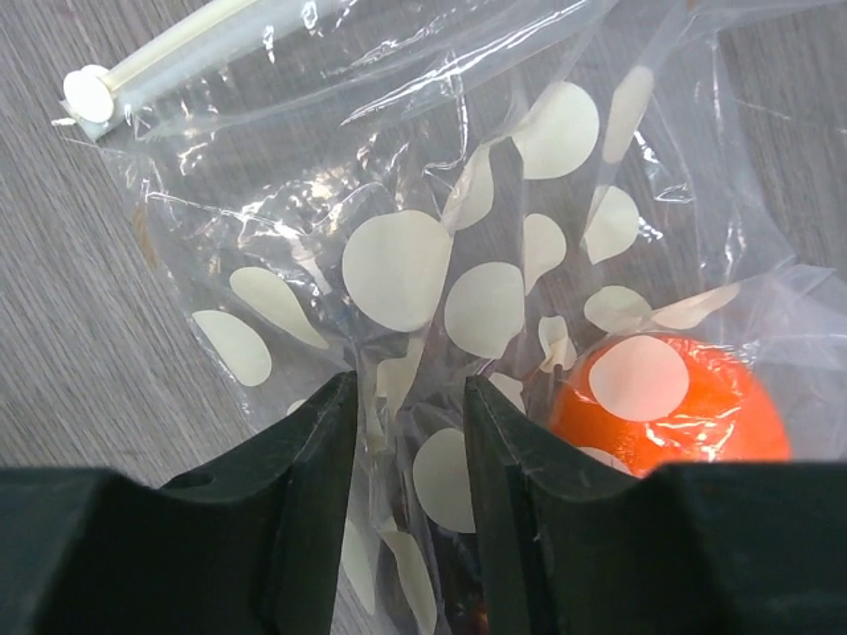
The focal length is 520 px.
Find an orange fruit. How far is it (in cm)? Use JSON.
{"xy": [651, 400], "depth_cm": 15.9}
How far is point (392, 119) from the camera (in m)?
0.19
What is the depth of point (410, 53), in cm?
18.7
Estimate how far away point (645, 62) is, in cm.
19.9
